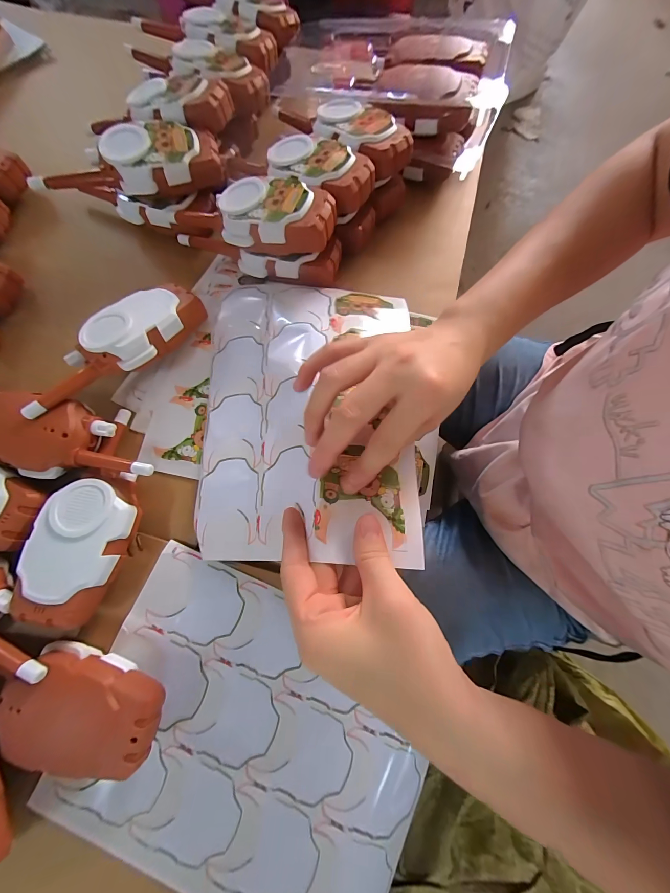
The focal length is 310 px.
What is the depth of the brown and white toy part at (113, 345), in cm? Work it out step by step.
Edges: (22, 406), (206, 314)
Actual size ≈ 18.8 cm
Size in the image = √((206 − 22)² + (406 − 314)²) = 206 px
Depth = focal length × actual size ÷ size in the image = 310 × 18.8 ÷ 206 = 28.3 cm
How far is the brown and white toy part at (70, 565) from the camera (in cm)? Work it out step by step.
Edges: (113, 485), (18, 623)
Actual size ≈ 13.2 cm
Size in the image = √((113 − 18)² + (623 − 485)²) = 168 px
Depth = focal length × actual size ÷ size in the image = 310 × 13.2 ÷ 168 = 24.4 cm
